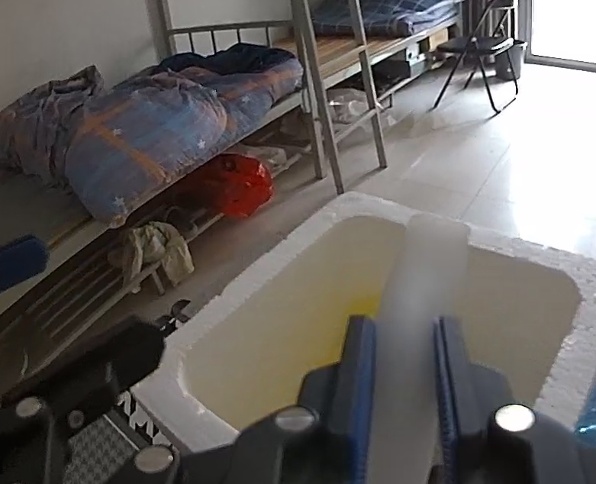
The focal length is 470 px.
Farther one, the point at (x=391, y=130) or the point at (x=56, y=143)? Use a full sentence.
Comparing the point at (x=56, y=143) and the point at (x=391, y=130), the more distant object is the point at (x=391, y=130).
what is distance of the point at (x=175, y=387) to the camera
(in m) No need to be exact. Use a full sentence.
The distance from the camera to the point at (x=175, y=387) is 0.2 metres.
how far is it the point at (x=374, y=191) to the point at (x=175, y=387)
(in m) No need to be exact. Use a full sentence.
The point at (x=374, y=191) and the point at (x=175, y=387) sit about 1.9 metres from each other.
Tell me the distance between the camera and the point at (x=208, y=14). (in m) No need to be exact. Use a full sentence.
The z-distance from the camera to the point at (x=208, y=14) is 2.6 metres.
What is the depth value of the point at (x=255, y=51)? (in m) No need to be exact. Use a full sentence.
The point at (x=255, y=51) is at a depth of 1.8 metres.
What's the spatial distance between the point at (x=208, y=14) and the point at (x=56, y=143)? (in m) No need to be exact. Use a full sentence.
The segment joining the point at (x=208, y=14) and the point at (x=56, y=143) has a length of 1.5 metres.
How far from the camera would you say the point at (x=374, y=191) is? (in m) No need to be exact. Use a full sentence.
From the viewpoint of this photo, the point at (x=374, y=191) is 2.0 metres away.
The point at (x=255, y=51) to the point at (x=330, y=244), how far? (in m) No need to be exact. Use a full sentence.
From the point at (x=255, y=51) to the point at (x=330, y=244) it is 1.8 metres.
